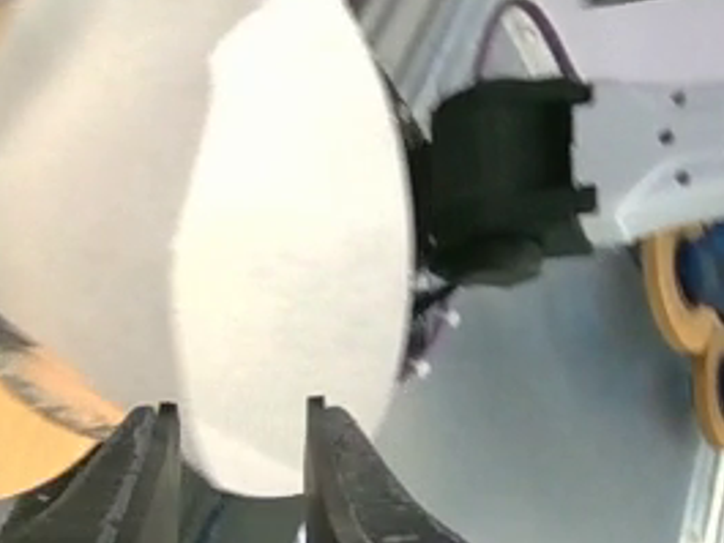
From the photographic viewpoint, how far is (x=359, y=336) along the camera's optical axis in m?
0.232

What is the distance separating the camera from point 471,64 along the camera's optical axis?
76.6cm

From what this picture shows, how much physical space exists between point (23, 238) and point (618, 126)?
1.134 feet

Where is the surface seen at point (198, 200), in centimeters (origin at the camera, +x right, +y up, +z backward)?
(-2.7, 1.2, -19.2)

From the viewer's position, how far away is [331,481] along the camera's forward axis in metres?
0.111

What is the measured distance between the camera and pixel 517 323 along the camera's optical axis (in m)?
0.771

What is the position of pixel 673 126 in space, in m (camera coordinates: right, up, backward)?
(0.127, 0.060, -0.501)

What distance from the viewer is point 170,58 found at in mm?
200

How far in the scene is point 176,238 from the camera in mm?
189

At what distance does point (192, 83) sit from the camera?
0.642 feet

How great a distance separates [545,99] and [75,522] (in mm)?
443

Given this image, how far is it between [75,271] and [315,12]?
0.065 metres

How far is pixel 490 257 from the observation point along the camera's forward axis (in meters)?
0.525

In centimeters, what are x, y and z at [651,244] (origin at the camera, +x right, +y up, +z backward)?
(21.2, 2.0, -90.3)

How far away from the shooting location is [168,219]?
0.625 ft
